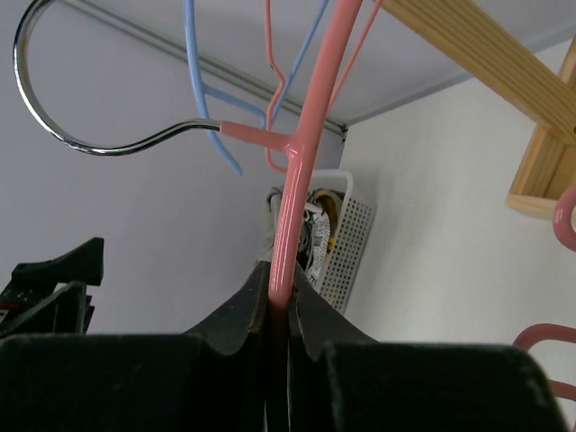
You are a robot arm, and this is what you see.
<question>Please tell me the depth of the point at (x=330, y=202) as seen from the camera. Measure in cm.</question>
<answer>66.3 centimeters</answer>
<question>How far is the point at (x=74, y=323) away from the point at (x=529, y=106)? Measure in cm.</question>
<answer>53.8 centimeters</answer>
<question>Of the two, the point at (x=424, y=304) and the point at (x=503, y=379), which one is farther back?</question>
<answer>the point at (x=424, y=304)</answer>
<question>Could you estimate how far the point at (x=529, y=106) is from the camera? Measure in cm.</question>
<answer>37.7 centimeters</answer>
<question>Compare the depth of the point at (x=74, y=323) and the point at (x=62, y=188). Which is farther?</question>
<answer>the point at (x=62, y=188)</answer>
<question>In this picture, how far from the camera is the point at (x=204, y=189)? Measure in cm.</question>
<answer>84.9 centimeters</answer>
